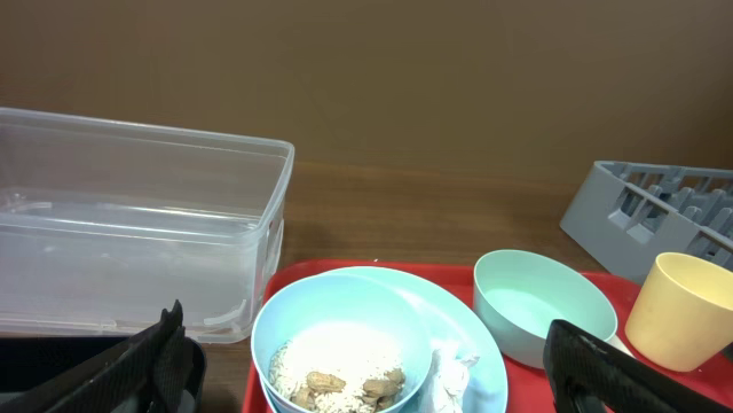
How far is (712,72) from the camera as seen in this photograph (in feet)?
2.005

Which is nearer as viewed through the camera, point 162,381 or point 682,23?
point 162,381

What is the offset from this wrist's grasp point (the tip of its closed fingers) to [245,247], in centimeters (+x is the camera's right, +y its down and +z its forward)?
(-7.8, -0.8, 14.8)

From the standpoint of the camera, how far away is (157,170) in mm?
401

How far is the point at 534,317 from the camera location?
0.355m

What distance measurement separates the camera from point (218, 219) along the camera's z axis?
42.7 centimetres

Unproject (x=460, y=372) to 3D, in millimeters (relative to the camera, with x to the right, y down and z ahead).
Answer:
(63, 110, 249)

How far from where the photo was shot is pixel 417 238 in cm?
46.1

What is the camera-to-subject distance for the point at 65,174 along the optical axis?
0.401m

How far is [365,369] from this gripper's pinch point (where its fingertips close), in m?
0.194

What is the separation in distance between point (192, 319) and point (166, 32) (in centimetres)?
40.8

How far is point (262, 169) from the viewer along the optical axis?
0.396 m

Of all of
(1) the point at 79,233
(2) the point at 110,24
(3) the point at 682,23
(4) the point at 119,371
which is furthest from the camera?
(3) the point at 682,23

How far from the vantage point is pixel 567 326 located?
0.283 feet

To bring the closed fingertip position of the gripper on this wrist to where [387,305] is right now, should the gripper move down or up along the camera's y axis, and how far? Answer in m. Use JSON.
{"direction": "down", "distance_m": 0.043}

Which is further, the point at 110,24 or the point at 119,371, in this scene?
the point at 110,24

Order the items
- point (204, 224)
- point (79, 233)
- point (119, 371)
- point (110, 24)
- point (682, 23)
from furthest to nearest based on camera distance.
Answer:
point (682, 23) → point (110, 24) → point (204, 224) → point (79, 233) → point (119, 371)

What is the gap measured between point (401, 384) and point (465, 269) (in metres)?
0.167

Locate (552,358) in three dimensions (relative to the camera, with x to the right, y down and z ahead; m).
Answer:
(0.046, 0.037, 0.091)

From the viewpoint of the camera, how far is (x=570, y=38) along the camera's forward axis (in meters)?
0.558

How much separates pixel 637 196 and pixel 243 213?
46.1 cm

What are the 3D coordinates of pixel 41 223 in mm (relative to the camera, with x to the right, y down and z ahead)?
(-200, 9, 227)

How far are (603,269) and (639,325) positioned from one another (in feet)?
0.446

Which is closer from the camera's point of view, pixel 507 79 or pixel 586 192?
pixel 586 192

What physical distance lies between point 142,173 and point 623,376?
0.450 m

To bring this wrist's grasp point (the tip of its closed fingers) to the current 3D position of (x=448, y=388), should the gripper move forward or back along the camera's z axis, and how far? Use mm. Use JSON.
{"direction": "forward", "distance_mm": 147}

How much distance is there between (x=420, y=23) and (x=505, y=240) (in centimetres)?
32.4
